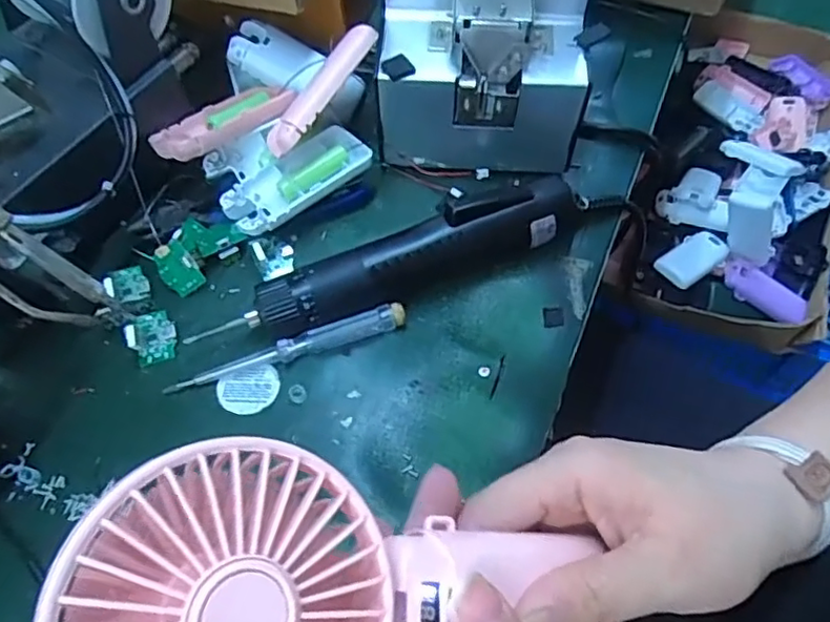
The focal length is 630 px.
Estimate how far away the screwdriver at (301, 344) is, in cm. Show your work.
Opposite edges: (163, 393), (405, 311)
True size across the view ≈ 14.6 cm
Size in the image = √((405 − 163)² + (393 − 311)²) = 256 px
Depth = focal length × true size ÷ size in the image = 630 × 14.6 ÷ 256 = 35.9 cm
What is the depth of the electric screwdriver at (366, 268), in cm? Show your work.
Opposite edges: (191, 342), (570, 186)
True size across the view ≈ 24.3 cm
Size in the image = √((570 − 191)² + (342 − 186)²) = 410 px
Depth = focal length × true size ÷ size in the image = 630 × 24.3 ÷ 410 = 37.3 cm
